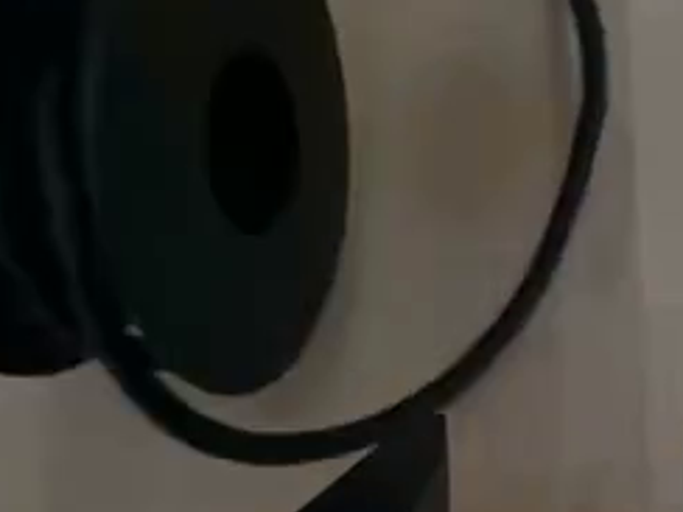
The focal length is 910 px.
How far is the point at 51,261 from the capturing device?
0.350ft

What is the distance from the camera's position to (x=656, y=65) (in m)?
0.170

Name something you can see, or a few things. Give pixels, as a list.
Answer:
- black spool (186, 124)
- cord (564, 219)

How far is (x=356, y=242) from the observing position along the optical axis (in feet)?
0.550

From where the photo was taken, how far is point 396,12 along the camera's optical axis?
7.10 inches

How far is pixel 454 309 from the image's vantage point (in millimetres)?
161

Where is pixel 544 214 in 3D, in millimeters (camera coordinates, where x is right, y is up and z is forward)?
(37, 8, 164)

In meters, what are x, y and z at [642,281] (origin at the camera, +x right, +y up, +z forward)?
(0.054, -0.004, 0.158)

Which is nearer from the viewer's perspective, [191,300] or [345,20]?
[191,300]

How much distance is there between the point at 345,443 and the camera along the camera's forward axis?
15.7 centimetres

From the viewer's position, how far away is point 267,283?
138 mm

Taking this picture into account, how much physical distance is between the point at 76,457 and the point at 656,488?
0.100 metres

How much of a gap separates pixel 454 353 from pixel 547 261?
0.024 meters

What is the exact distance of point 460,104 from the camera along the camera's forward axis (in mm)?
173

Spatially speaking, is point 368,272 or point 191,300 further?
point 368,272

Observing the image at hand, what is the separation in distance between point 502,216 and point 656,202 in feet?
0.094

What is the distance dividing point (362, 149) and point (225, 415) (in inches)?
2.15

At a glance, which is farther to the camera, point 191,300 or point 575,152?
point 575,152
